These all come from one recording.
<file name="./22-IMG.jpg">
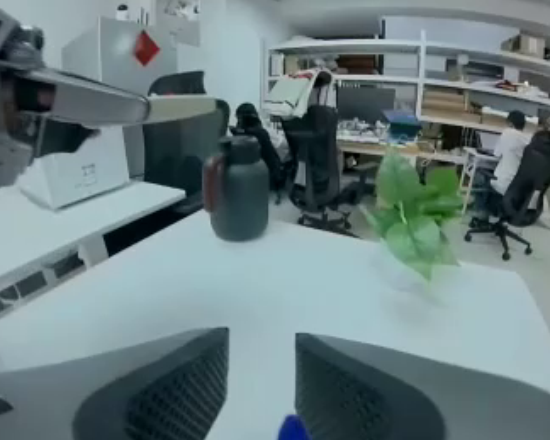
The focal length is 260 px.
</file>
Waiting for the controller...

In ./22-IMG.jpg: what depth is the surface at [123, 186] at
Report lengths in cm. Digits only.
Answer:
85.4
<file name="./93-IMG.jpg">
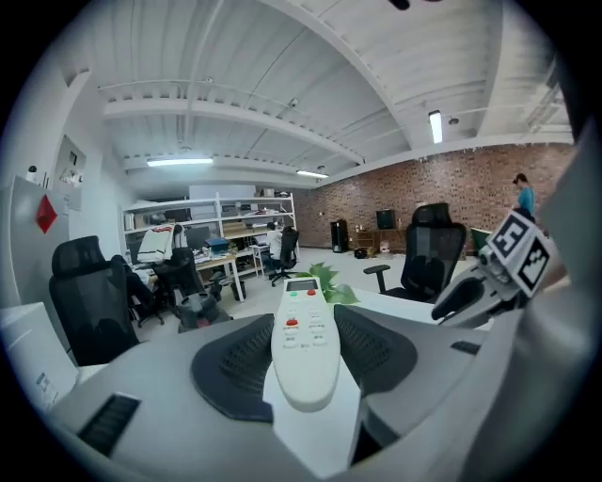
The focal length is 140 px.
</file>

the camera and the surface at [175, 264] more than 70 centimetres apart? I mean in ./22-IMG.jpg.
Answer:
no
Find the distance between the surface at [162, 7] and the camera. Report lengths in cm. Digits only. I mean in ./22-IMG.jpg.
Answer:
142.6
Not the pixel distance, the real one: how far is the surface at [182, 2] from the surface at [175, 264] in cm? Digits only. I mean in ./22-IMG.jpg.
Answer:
215.8
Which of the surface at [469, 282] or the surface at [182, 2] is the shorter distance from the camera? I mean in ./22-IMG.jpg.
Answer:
surface at [469, 282]
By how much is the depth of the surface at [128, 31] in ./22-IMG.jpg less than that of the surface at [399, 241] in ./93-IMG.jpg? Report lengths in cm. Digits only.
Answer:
237.6
